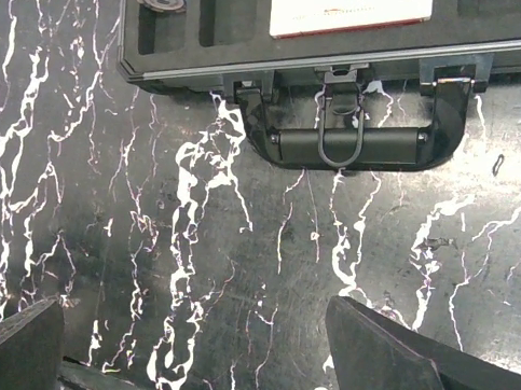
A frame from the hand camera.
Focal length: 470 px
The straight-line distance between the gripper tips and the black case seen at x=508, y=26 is 0.224 metres.
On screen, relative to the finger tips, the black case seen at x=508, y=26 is higher.
